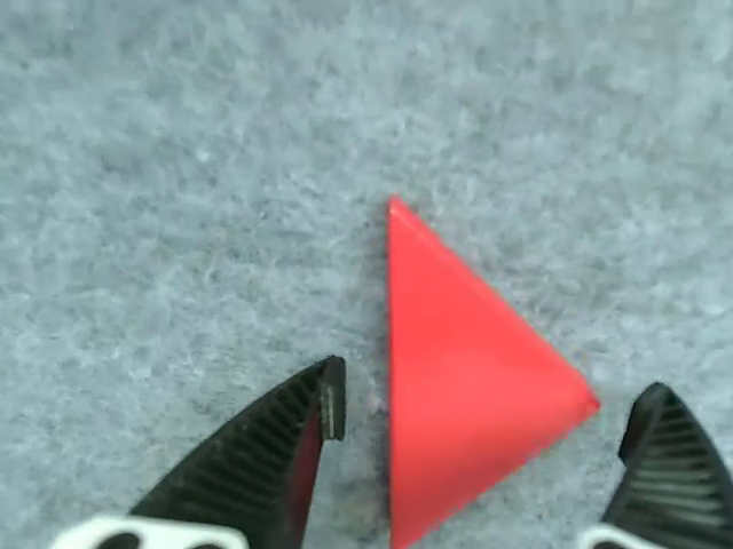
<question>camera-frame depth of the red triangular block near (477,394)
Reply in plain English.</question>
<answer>It's about 11.0 centimetres away.</answer>
